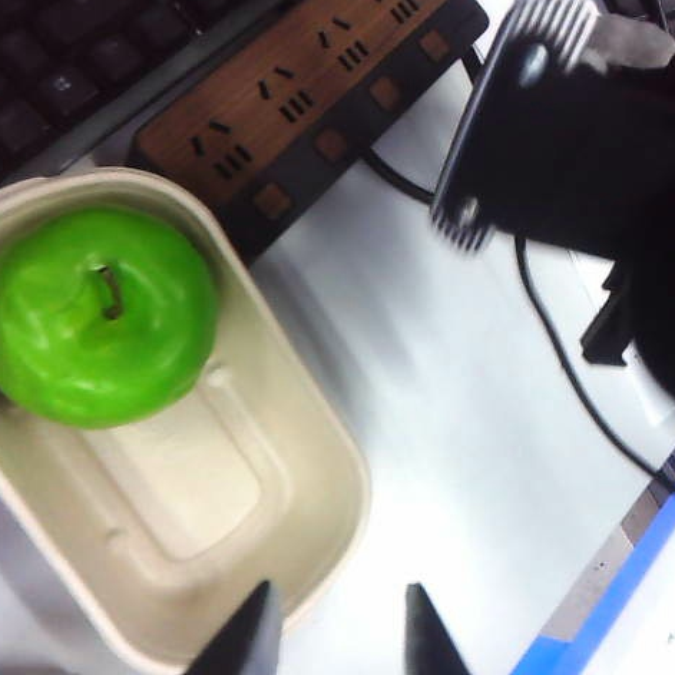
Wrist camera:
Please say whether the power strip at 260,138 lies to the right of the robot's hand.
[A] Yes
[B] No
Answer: [B] No
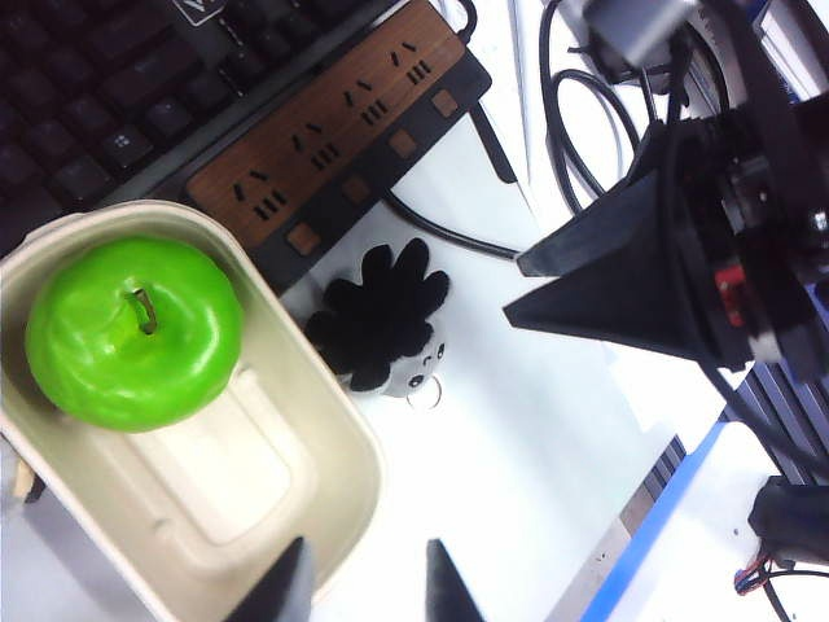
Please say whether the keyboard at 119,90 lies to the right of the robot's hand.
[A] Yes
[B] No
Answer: [B] No
